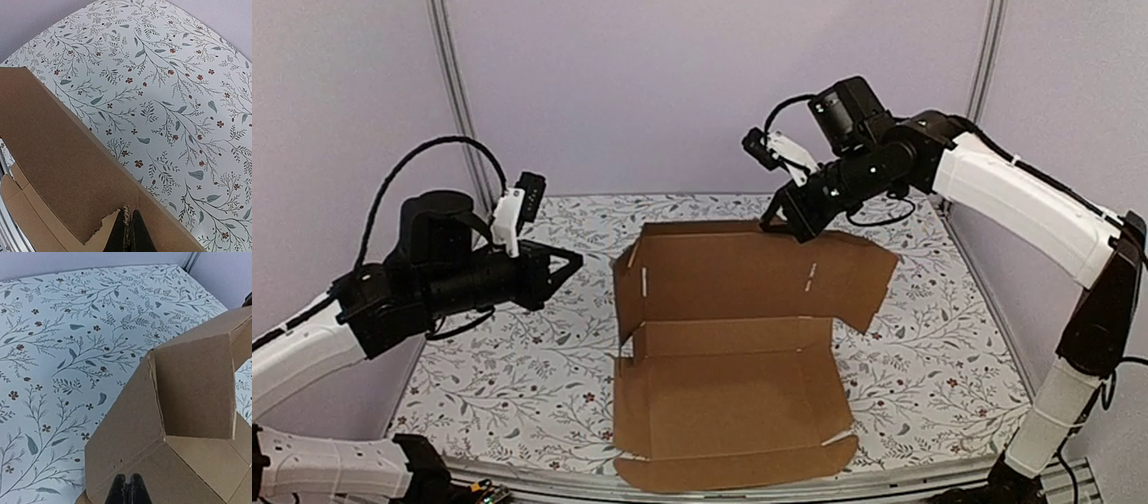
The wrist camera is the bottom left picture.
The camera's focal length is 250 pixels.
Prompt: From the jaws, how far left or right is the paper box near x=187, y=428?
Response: right by 4.1 centimetres

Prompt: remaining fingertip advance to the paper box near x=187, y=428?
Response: 6.4 centimetres

